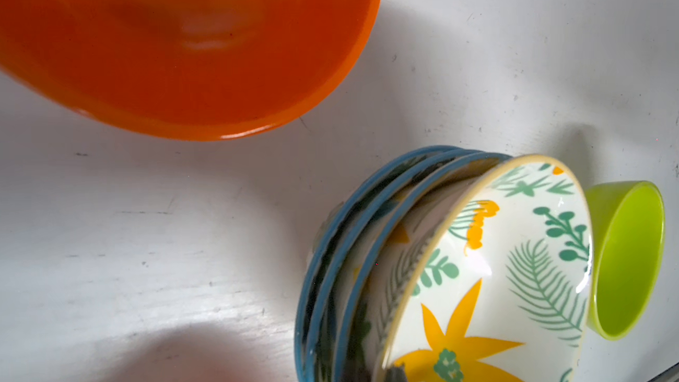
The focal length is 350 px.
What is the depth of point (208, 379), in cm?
15.7
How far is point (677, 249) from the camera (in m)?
0.488
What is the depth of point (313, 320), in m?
0.103
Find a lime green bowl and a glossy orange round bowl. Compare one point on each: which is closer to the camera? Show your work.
Lime green bowl: at (631, 287), depth ≈ 28.7 cm
Glossy orange round bowl: at (175, 0), depth ≈ 12.2 cm
Depths: 12.2 < 28.7
Closer: glossy orange round bowl
